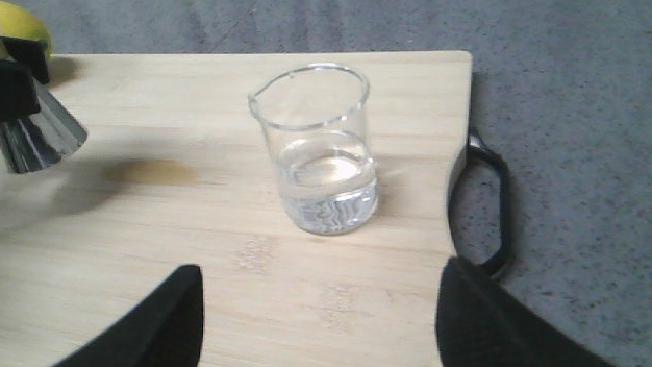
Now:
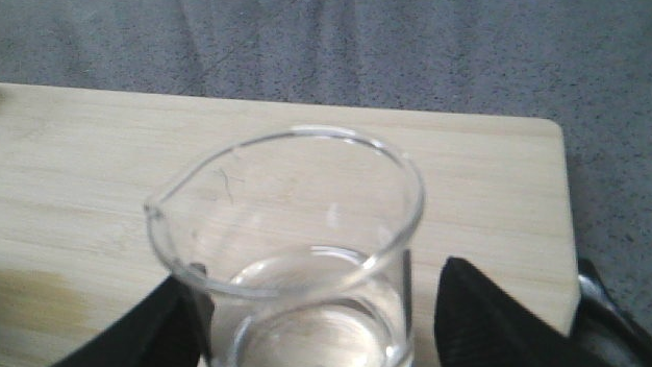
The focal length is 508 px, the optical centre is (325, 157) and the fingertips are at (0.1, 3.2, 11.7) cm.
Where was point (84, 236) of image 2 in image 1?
[179, 141]
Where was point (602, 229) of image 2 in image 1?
[493, 115]
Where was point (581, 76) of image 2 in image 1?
[499, 19]
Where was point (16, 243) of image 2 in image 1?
[138, 147]
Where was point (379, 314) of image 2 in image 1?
[354, 155]
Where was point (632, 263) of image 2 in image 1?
[507, 130]
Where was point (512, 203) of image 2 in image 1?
[434, 101]
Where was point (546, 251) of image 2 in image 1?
[450, 123]
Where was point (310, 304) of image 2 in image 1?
[323, 154]
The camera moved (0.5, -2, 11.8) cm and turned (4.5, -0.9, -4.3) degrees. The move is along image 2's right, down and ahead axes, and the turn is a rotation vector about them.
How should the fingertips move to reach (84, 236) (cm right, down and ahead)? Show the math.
Same point in image 1: (179, 141)
Lens distortion: small
With the camera's turn undone = (179, 141) rotated by (-4.5, 0.9, 4.3) degrees = (188, 170)
Parallax in x = 188 - 84 = 104 px
Pixels from centre = 188 - 325 = -137 px
Depth = (focal length × move right - pixels from centre × move ahead) / parallax = (508 × 0.5 - (-137) × 11.8) / 104 = (254 - (-1616.6)) / 104 = 1870.6 / 104 = 18.0 cm
Right of the camera ≈ -8.4 cm
Down from the camera ≈ 2.7 cm
Offset = (right, down, depth) - fingertips = (-8.4, 2.7, 18.0) - (0.1, 3.2, 11.7) = (-8.5, -0.5, 6.3) cm
Would closing now pinch that exact spot? no
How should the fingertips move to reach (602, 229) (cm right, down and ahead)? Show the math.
Same point in image 1: (493, 115)
Lens distortion: small
With the camera's turn undone = (493, 115) rotated by (-4.5, 0.9, 4.3) degrees = (503, 168)
Parallax in x = 503 - 602 = -99 px
Pixels from centre = 503 - 325 = 178 px
Depth = (focal length × move right - pixels from centre × move ahead) / parallax = (508 × 0.5 - 178 × 11.8) / (-99) = (254 - 2100.4) / (-99) = -1846.4 / (-99) = 18.7 cm
Right of the camera = (x - centre x) × depth / focal length = (602 - 325) × 18.7 / 508 = 10.2 cm
Down from the camera = (y - centre y) × depth / focal length = (229 - 157) × 18.7 / 508 = 2.7 cm
Offset = (right, down, depth) - fingertips = (10.2, 2.7, 18.7) - (0.1, 3.2, 11.7) = (10.1, -0.5, 7.0) cm
Would closing now pinch that exact spot? no
